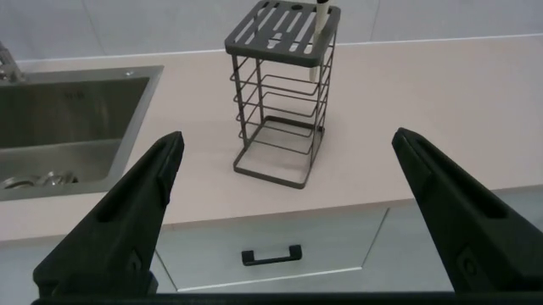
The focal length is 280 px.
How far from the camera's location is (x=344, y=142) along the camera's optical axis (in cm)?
40.6

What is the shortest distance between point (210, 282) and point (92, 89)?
19.49 inches

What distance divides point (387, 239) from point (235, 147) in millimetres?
275

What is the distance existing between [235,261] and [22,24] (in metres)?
0.735

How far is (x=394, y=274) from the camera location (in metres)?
0.550

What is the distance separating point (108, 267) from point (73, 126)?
73.0cm

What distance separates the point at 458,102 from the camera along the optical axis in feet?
1.601

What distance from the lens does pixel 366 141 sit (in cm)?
40.9

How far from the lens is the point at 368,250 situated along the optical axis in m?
0.446

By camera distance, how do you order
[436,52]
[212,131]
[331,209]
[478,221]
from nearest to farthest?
[478,221] < [331,209] < [212,131] < [436,52]

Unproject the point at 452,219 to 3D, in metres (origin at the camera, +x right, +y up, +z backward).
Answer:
(0.058, -0.020, -0.086)

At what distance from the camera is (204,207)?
0.326 m

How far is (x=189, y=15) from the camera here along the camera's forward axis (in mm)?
664

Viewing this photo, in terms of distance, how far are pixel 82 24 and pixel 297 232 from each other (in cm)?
69.7

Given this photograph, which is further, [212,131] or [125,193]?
[212,131]

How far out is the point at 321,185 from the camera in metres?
0.345

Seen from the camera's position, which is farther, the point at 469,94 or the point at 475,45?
the point at 475,45

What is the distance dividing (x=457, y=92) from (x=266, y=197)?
1.439 ft

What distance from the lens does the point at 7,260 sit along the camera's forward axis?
31.8 cm

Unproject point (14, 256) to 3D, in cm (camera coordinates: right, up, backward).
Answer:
(-29.5, -11.4, -31.5)

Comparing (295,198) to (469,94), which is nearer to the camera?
(295,198)

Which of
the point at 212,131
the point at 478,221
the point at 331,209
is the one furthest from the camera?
the point at 212,131

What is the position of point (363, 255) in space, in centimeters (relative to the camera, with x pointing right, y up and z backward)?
(15.7, -16.4, -45.7)
